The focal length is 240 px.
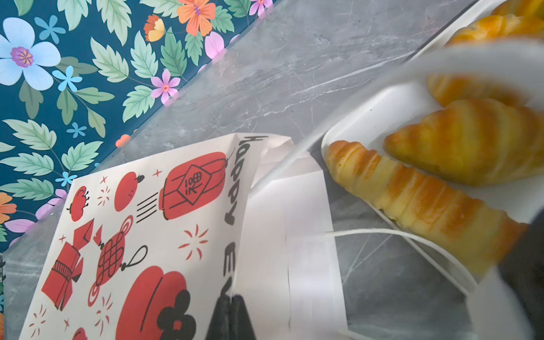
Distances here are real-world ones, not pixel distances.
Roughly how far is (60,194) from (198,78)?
0.349 m

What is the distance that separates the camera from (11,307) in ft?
1.032

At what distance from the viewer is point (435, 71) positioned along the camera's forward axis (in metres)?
0.296

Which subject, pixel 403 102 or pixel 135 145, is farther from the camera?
pixel 135 145

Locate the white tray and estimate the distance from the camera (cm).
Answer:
(381, 113), 31.3 cm

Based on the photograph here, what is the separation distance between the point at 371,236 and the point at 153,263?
0.703 ft

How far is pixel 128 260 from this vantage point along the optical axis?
0.143 metres

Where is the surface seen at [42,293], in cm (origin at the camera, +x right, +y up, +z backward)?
(-22.2, -11.2, -19.4)

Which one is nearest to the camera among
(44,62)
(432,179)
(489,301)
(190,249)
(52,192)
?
(489,301)

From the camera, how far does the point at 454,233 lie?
218 millimetres

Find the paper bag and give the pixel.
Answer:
(141, 239)

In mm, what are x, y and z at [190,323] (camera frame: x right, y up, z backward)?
(-36, -64, -100)

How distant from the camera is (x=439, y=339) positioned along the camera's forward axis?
8.60 inches

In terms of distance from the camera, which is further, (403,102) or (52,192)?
(52,192)

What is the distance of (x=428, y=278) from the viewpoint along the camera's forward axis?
0.779 ft

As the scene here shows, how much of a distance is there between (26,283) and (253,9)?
0.611m

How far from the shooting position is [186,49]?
424 millimetres

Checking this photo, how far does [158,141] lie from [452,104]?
0.390 m

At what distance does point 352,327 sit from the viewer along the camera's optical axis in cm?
23.2
